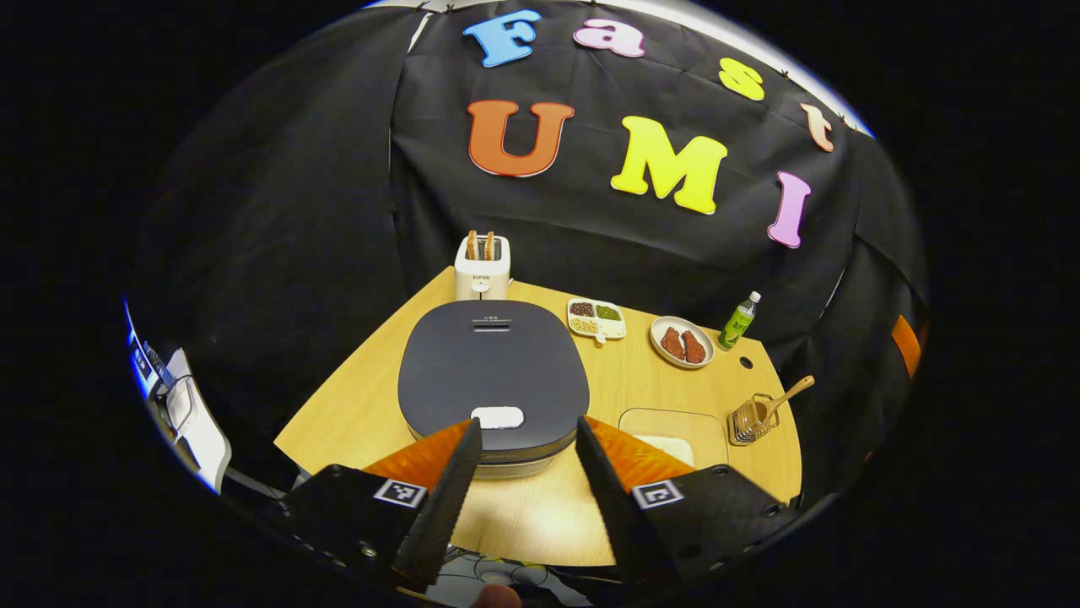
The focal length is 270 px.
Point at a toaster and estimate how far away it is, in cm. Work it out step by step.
Pixel: (482, 270)
Opposite edges: (454, 265), (509, 264)
Size in the image = sqrt((509 - 454)**2 + (265 - 264)**2) = 55 px
True size ~ 11.3 cm
Distance from the camera = focal length * true size / size in the image = 270 * 11.3 / 55 = 55.5 cm
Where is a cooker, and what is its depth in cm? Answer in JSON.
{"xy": [494, 376], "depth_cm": 25.6}
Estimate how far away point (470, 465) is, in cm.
11.1
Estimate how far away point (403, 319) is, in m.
0.55
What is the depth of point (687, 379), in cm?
50.7
